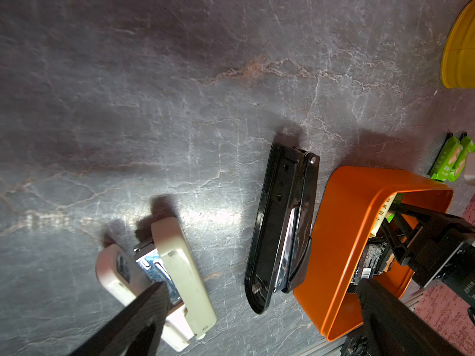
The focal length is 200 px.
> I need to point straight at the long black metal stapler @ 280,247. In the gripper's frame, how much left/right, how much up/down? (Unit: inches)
right by 0.6; down by 1.6
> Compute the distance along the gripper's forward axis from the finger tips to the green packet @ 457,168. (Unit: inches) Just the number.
10.6
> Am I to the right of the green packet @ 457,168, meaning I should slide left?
no
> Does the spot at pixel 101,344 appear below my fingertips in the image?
yes
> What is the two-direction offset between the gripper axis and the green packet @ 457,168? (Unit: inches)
right by 13.9; down by 2.5
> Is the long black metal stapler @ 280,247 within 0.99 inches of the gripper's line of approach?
no
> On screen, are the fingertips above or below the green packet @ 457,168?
below
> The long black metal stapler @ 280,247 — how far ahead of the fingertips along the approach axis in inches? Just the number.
2.5
